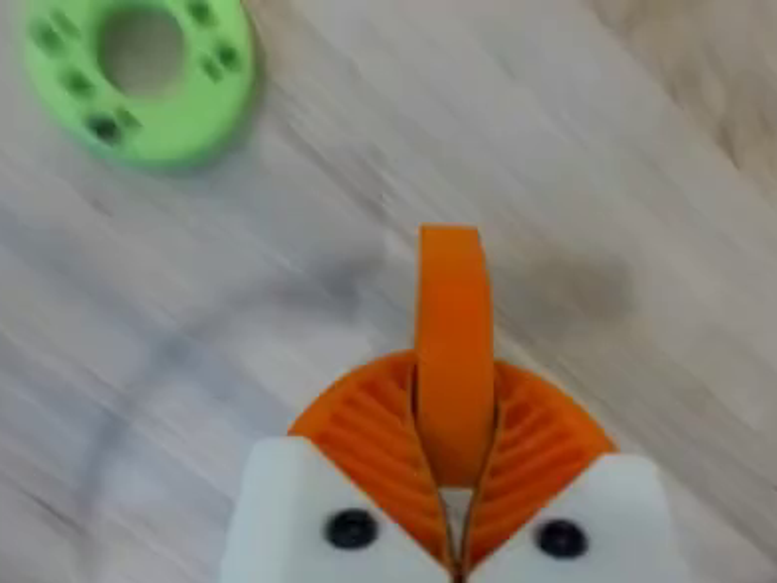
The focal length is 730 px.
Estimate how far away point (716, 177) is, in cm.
37.0
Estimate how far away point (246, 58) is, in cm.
30.3
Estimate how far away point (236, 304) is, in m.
0.34
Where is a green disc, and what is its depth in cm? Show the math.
Position in the image: (163, 129)
Endpoints: (34, 83), (252, 83)
Apparent size = 252 - 34 = 218 px
True size: about 8.6 cm
Depth = focal length * true size / apparent size = 730 * 8.6 / 218 = 28.8 cm
